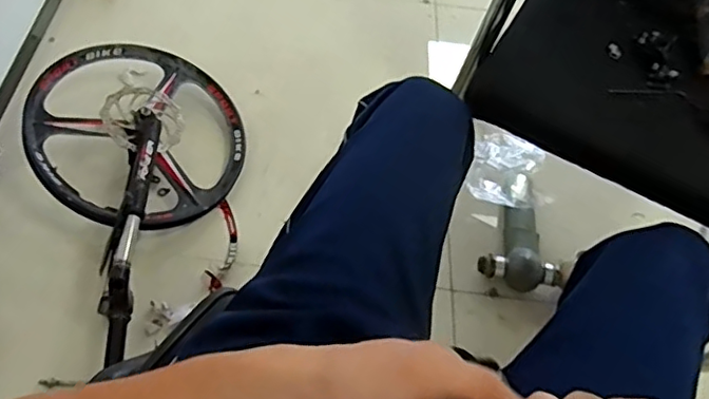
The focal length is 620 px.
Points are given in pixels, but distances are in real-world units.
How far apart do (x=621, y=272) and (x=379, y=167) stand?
0.847ft

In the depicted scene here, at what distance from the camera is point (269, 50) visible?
1.464 meters

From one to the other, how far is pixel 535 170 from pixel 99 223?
32.77 inches

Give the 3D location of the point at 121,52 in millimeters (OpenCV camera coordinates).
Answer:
(-477, -301, 1220)

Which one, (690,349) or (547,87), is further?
(547,87)

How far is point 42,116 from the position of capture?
1.079 metres

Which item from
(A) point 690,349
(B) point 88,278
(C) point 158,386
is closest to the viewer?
(C) point 158,386

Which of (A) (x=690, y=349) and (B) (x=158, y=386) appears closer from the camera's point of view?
(B) (x=158, y=386)

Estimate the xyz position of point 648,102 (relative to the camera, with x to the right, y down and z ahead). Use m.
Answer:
(0.362, -0.122, 0.808)

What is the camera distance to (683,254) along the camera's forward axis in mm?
634

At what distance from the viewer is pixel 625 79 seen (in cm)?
84.4

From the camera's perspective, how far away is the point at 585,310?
2.069 ft

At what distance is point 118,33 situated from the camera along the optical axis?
143.2 centimetres

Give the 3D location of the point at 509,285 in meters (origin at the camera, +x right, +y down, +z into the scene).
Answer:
(0.273, 0.151, 1.166)

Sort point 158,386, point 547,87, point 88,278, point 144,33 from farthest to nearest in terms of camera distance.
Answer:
point 144,33
point 88,278
point 547,87
point 158,386

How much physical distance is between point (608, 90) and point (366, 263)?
470 mm

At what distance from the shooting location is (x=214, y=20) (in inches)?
59.31

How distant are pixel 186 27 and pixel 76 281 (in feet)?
2.329

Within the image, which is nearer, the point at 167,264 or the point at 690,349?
the point at 690,349

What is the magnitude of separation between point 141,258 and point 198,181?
176mm

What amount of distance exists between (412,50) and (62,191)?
0.844 meters

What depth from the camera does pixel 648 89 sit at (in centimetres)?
84.9

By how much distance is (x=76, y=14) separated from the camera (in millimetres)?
1415
